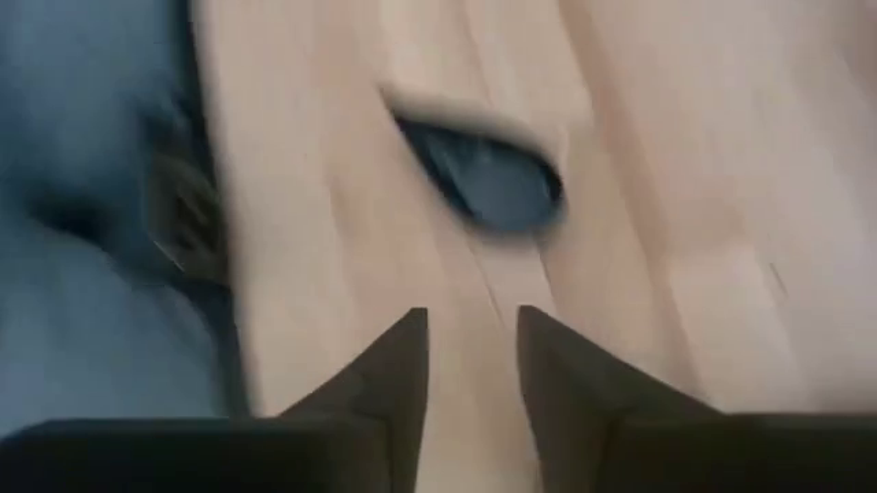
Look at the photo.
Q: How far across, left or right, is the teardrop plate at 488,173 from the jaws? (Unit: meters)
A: 0.014 m to the right
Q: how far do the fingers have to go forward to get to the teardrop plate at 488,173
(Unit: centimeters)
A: 11.1 cm
